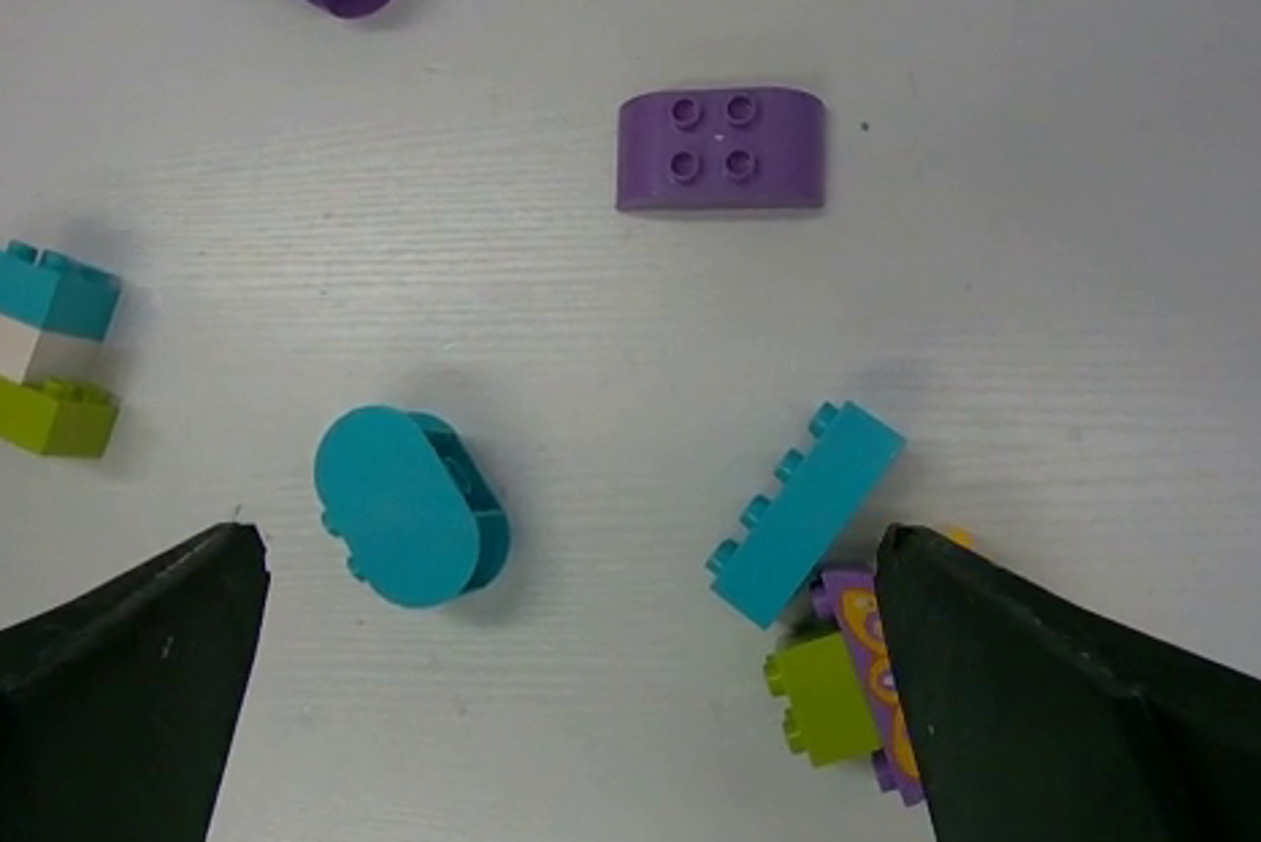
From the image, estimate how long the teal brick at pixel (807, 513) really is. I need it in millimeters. 63mm.
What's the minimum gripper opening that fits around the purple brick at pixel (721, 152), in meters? 0.03m.
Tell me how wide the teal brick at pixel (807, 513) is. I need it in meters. 0.02m.
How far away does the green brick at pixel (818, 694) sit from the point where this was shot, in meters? 0.28m.
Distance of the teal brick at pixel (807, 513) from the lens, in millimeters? 284mm.
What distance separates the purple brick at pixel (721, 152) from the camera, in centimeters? 31cm.
